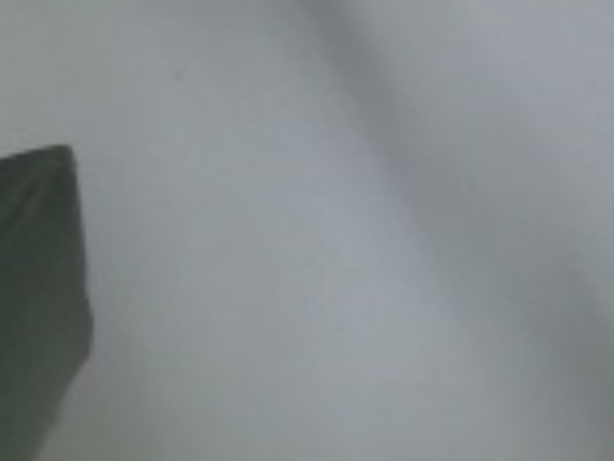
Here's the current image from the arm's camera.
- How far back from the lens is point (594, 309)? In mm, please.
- 176 mm
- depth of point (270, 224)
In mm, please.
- 198 mm
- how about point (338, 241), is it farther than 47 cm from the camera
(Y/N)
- N
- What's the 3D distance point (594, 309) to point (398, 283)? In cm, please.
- 3.9 cm
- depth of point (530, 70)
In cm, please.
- 19.6 cm
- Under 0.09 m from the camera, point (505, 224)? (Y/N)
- N
